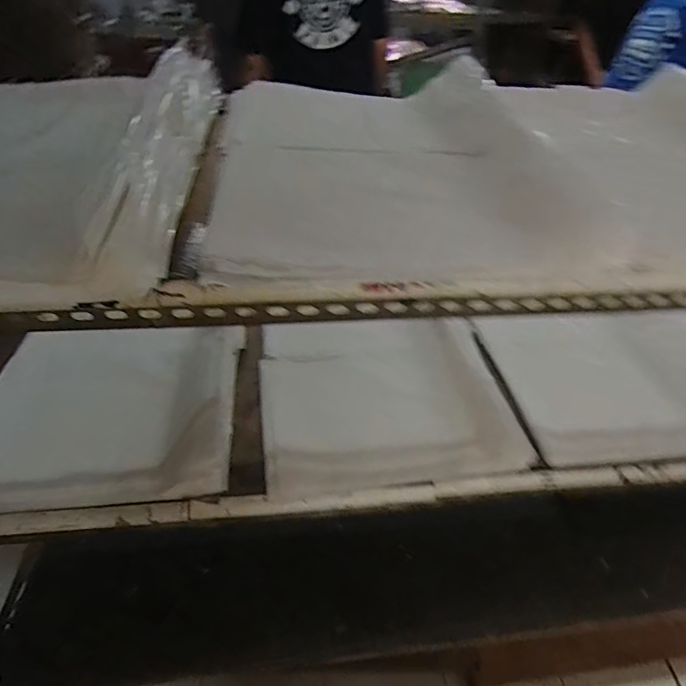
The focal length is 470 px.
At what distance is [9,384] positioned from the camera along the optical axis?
2.350ft

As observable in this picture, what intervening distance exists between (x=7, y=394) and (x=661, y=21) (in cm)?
251.4

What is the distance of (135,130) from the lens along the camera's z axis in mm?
455

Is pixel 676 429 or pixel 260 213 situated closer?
pixel 260 213

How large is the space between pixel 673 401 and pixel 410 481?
44.8cm

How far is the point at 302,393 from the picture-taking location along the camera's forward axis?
0.73m

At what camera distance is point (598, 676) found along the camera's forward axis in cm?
119.3

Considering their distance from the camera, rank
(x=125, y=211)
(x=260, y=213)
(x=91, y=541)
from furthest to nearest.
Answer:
(x=91, y=541), (x=260, y=213), (x=125, y=211)

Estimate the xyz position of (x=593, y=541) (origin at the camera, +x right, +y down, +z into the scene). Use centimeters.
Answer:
(62.4, 49.5, 118.1)

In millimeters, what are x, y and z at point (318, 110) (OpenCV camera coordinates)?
(-32, -300, 611)

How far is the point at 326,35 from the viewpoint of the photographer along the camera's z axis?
68.13 inches

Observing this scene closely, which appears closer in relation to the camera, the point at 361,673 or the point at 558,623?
the point at 558,623

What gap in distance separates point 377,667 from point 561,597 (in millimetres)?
498

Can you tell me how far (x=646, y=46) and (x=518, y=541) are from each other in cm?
205.3

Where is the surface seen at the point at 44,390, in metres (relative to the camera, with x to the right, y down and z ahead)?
(-0.455, 0.072, 0.723)

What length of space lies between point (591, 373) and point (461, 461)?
30.6cm

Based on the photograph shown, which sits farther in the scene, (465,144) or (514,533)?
(514,533)

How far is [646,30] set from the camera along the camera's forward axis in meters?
1.92

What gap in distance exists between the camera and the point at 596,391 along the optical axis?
2.592 ft

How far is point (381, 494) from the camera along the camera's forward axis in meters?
0.63

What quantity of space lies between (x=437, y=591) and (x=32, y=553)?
0.78m

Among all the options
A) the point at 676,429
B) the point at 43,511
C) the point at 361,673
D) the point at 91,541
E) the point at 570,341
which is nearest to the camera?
the point at 43,511

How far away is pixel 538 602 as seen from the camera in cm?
96.5
